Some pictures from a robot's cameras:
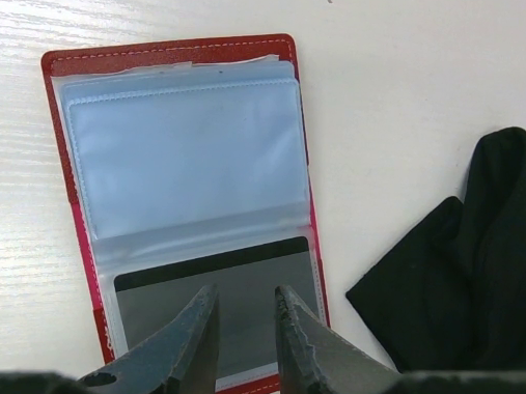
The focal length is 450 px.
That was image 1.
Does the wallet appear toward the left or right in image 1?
left

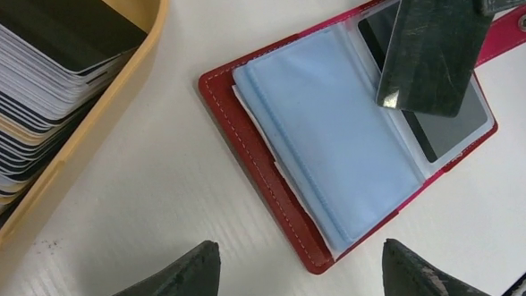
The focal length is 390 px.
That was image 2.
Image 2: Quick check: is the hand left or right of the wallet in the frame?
left

